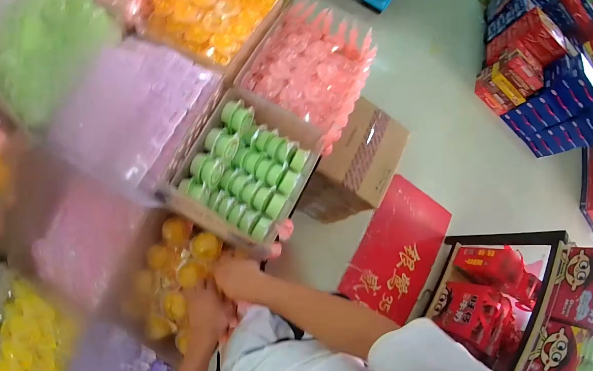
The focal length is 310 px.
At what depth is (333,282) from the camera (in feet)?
4.674

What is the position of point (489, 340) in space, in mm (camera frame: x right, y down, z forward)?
(937, 649, 1114)

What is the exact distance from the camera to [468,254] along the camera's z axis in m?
1.413

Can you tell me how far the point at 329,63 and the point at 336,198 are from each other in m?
0.444

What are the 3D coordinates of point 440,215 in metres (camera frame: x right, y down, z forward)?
(0.860, 0.148, 1.711)

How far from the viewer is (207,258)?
2.157 feet

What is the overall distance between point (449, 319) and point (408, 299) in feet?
1.013

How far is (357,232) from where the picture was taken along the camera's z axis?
4.964ft

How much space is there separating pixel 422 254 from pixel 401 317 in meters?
0.363

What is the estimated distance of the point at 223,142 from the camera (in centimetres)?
70.3

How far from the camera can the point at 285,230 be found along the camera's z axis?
0.659 m

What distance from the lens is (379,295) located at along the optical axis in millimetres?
1530

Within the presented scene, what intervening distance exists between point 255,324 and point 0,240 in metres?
0.566

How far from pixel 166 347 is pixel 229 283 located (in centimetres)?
34.1

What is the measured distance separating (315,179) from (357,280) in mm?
666

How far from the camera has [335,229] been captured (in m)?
1.457

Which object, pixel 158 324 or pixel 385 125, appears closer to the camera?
pixel 158 324

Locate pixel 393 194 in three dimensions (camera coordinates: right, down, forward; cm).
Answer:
(52.6, 3.9, 163.3)

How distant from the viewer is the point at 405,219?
1.624m
